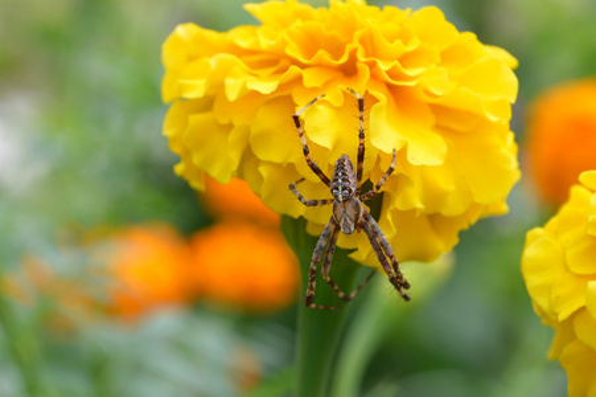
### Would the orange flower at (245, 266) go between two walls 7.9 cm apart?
Yes

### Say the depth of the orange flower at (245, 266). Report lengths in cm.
51.9 cm

